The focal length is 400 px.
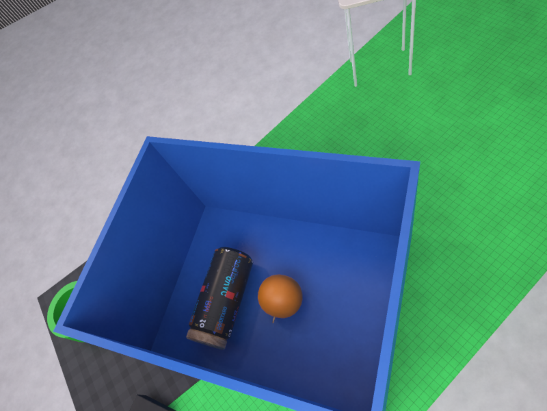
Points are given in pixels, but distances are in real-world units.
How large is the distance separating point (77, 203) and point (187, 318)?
1.726m

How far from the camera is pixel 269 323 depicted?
26.03 inches

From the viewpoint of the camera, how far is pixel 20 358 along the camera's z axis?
5.960 feet

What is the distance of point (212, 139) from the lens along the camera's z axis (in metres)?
2.128

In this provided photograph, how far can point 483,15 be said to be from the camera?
0.850 meters

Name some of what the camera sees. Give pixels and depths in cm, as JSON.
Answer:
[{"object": "jar", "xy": [220, 298], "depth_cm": 63.2}]

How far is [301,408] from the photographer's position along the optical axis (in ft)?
1.296

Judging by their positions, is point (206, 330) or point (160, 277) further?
point (160, 277)

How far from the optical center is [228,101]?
2228 mm

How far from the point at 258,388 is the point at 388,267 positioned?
0.327 metres

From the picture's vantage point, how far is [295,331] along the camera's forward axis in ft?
2.116

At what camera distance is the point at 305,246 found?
70.7 cm

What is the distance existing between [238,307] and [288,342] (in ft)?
0.322

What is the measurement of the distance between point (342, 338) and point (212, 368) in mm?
214

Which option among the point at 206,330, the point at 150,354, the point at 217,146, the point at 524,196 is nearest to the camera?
the point at 150,354

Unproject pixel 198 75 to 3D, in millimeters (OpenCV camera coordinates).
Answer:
(-444, -772, 2388)

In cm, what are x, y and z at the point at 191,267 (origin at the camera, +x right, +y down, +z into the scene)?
(-15.1, 11.4, 74.5)

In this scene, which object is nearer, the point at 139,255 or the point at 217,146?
the point at 217,146
